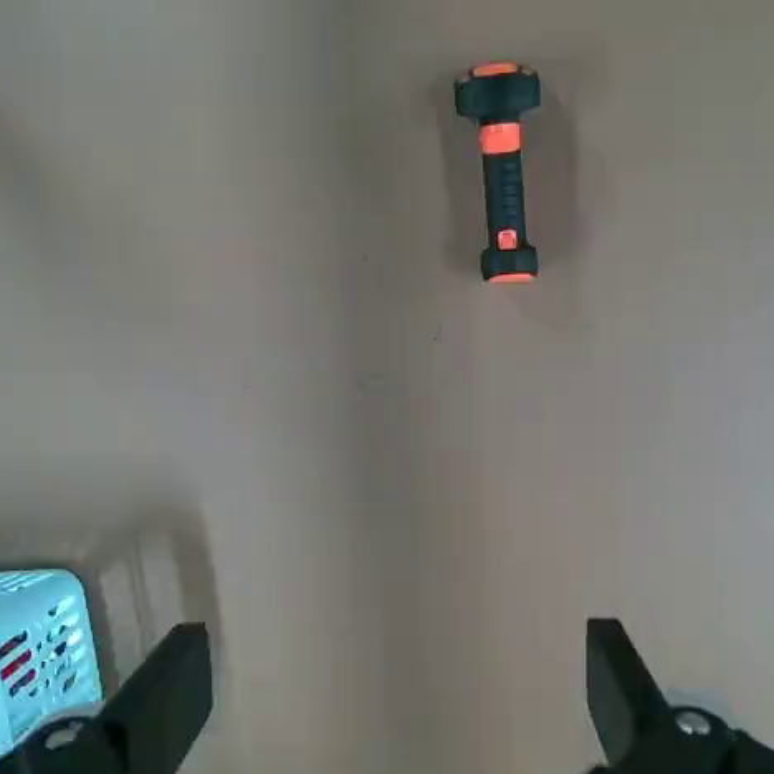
I'm the arm. In my wrist camera, how far is the orange-handled black barcode scanner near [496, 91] above or below where I'm pointing?
up 24.9 centimetres
Tell me how much farther the gripper must advance to line up with the orange-handled black barcode scanner.
~36.1 centimetres
In this wrist-cam shot, is the orange-handled black barcode scanner right of the fingers?
yes
